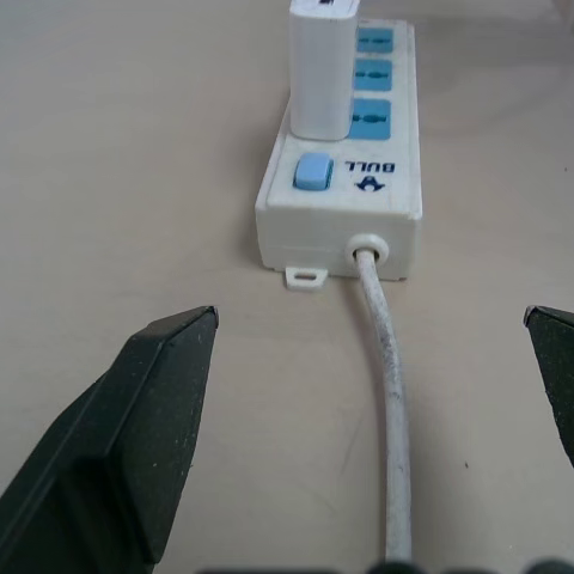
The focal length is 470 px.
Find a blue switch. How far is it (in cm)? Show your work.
Location: (316, 166)
Endpoints: (297, 168), (330, 174)
Size in pixels = √((330 − 297)² + (174 − 168)²) = 34 px
Real size ≈ 1.2 cm
Distance = focal length × real size ÷ size in pixels = 470 × 1.2 ÷ 34 = 16.6 cm
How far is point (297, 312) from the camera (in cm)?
16.2
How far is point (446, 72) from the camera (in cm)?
28.8
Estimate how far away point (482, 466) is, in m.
0.13
